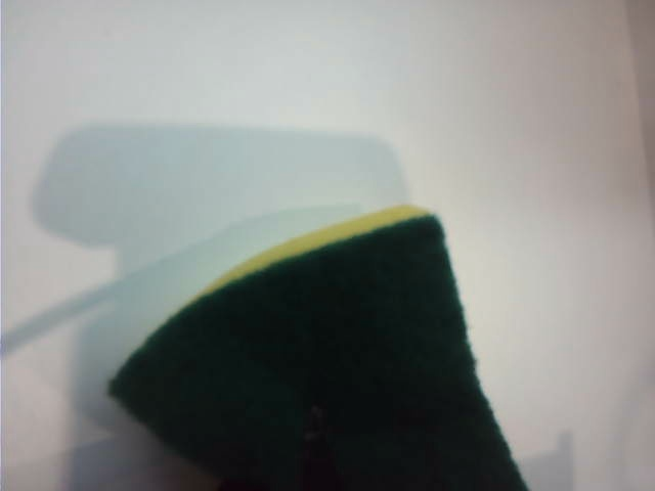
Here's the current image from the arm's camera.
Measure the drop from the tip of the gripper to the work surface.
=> 0.015 m
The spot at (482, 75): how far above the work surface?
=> 0.000 m
